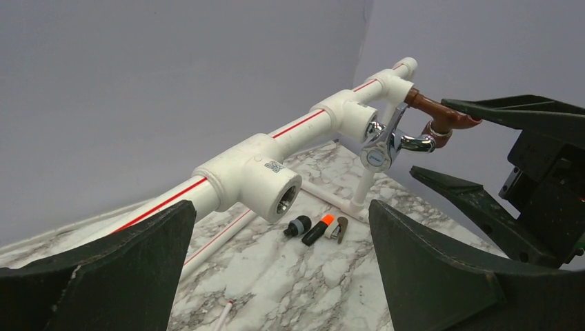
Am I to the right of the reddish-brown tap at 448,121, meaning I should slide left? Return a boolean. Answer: False
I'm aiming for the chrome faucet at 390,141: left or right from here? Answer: Right
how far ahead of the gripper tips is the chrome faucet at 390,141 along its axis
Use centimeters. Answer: Roughly 10.4 centimeters
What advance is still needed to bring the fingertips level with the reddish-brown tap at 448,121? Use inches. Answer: Roughly 8.4 inches
